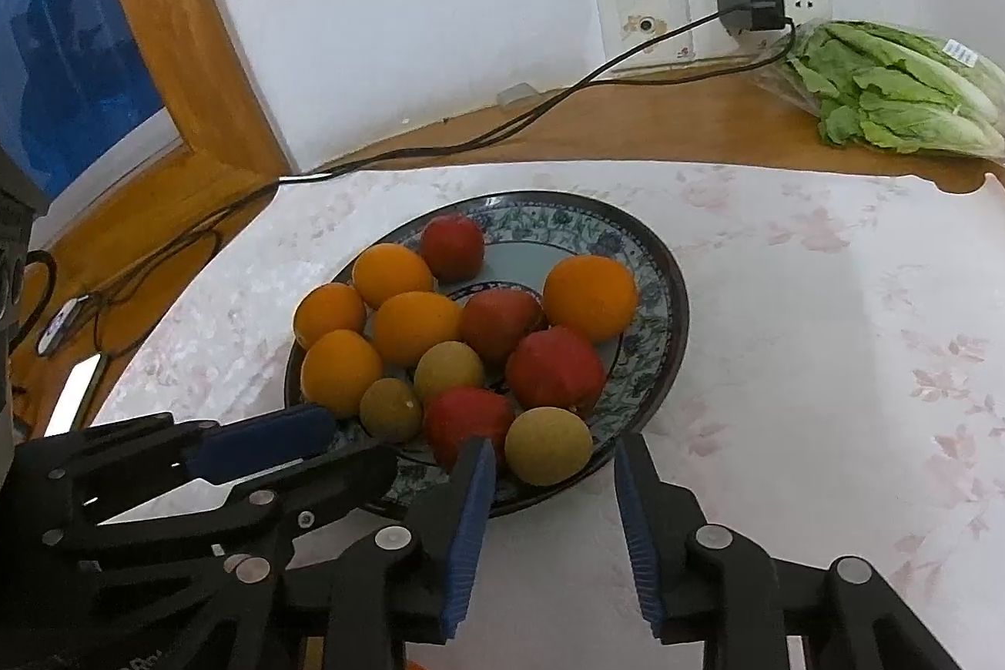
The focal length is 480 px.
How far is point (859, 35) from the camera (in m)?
0.259
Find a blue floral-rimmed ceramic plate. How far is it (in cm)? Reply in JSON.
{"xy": [532, 231], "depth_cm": 23.8}
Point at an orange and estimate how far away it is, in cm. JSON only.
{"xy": [587, 290], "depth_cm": 16.5}
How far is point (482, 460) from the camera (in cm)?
10.6
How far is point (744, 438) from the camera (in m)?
0.152
